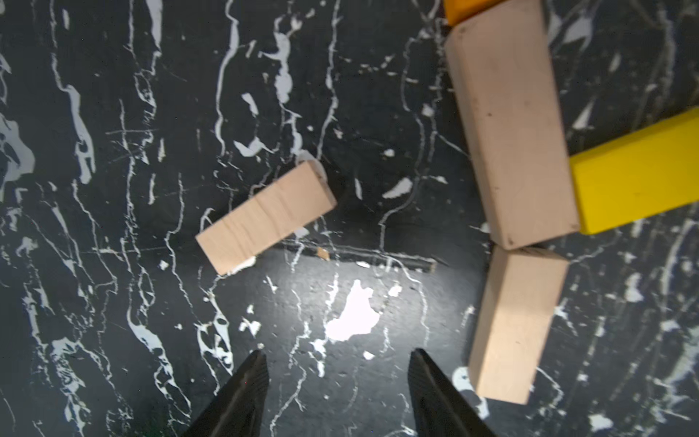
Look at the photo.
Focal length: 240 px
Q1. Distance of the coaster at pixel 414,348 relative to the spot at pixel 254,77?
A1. The camera can't see the coaster from here.

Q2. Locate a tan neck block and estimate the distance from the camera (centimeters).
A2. 510,124, 9.8 cm

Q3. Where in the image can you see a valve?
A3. I don't see a valve.

